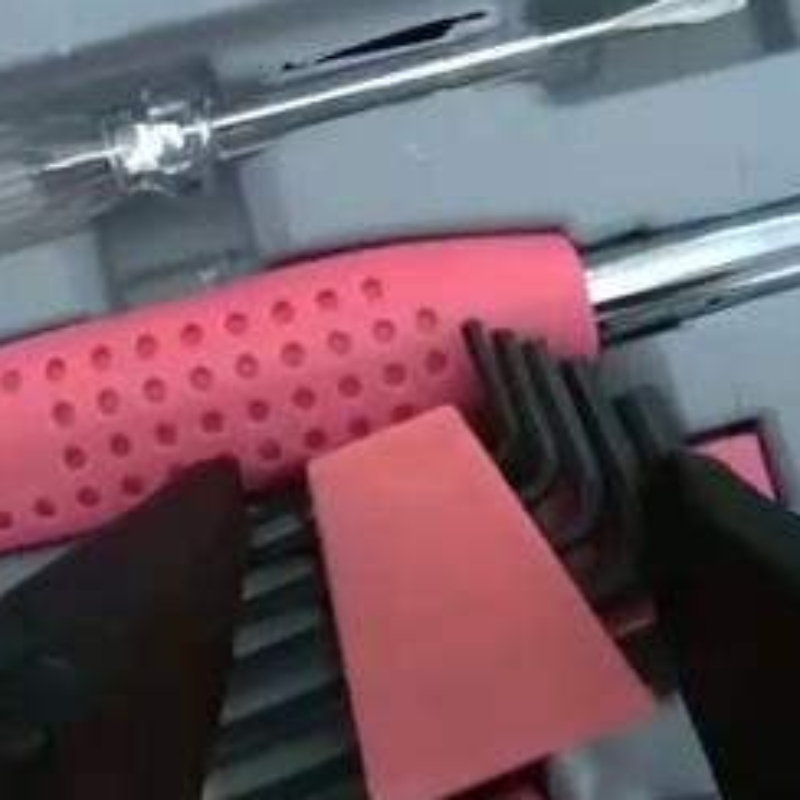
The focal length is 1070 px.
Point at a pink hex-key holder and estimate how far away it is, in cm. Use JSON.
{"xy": [457, 585], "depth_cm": 9.7}
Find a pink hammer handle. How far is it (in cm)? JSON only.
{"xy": [77, 434], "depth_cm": 10.2}
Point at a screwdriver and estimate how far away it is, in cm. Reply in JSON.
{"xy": [139, 139], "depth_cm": 10.9}
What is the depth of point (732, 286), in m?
0.110
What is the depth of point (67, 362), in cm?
10.3
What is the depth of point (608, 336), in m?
0.110
